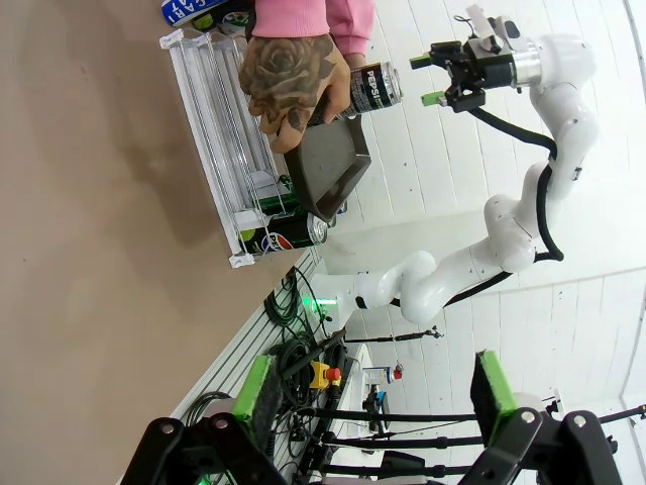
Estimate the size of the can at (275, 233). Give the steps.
Real size ≈ 13.6 cm
Edges: (242, 240), (326, 224)
Size in pixels = sqrt((326 - 242)^2 + (240 - 224)^2) = 86 px
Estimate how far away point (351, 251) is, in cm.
225.5
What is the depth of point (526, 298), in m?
2.008
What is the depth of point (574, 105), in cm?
47.5
